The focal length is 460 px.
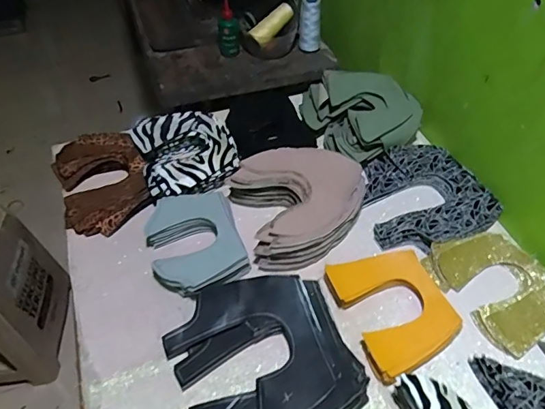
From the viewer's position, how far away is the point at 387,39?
0.85 m

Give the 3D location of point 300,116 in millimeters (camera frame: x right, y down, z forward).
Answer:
(50, -157, 822)

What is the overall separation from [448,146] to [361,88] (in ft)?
0.58

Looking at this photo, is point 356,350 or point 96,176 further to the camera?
point 96,176

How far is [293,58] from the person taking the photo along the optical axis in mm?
967

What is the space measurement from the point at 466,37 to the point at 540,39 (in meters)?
0.13

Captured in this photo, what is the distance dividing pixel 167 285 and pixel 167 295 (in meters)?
0.02

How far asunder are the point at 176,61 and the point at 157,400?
68.9 centimetres

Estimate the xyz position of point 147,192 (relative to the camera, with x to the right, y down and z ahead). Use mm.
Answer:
(-183, -18, 683)

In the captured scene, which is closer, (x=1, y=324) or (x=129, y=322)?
(x=129, y=322)

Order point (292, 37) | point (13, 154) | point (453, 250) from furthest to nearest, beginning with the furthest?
1. point (13, 154)
2. point (292, 37)
3. point (453, 250)

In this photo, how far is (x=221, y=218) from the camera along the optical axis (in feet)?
2.09

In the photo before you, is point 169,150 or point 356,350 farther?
point 169,150

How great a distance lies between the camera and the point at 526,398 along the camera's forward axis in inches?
19.42

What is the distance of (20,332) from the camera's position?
108.3cm

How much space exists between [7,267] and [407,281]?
0.93 meters

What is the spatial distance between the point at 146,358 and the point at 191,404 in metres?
0.08

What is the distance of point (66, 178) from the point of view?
2.394 ft

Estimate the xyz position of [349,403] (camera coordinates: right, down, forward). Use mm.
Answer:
(82, 211, 482)

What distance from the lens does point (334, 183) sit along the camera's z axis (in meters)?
0.66

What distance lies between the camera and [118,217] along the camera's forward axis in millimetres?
676

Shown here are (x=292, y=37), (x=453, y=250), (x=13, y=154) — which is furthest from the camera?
(x=13, y=154)

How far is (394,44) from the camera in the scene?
0.83 m
